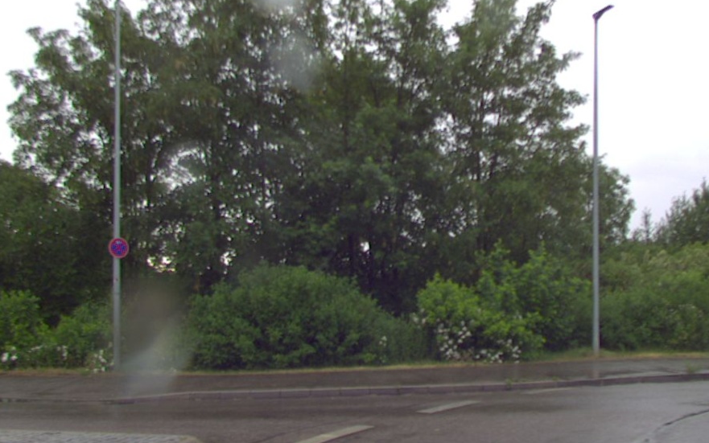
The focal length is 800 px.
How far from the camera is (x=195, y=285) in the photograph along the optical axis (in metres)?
21.3

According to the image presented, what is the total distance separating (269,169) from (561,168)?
8.37 meters

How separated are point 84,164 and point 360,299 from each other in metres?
9.40

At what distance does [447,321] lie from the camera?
17.6 m

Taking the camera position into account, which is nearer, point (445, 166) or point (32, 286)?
point (445, 166)

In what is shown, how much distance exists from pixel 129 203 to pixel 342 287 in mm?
6170

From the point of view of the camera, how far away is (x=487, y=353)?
17.5 m

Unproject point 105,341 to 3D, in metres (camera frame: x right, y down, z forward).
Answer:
(-5.65, 2.65, 18.19)

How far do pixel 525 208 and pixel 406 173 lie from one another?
15.8 ft

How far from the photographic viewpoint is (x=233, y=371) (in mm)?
16623

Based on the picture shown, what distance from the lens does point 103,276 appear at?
27.4 meters

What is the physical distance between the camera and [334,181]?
21.1m

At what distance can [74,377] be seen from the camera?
16.2 meters

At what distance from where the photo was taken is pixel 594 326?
18.7m

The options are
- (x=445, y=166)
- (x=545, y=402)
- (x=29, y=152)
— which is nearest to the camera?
(x=545, y=402)

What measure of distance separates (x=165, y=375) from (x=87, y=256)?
8.42m

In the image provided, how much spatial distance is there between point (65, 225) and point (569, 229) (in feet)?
48.5

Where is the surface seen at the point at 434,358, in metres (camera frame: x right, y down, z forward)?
(1.82, 2.99, 17.90)

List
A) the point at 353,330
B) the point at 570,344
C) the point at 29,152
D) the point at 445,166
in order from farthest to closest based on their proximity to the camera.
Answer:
1. the point at 29,152
2. the point at 445,166
3. the point at 570,344
4. the point at 353,330

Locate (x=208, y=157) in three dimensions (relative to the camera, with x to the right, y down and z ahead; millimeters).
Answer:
(-3703, -1549, 20678)

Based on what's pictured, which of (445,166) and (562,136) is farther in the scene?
(562,136)

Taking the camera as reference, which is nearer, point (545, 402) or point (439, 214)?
point (545, 402)

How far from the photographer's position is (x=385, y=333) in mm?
17670
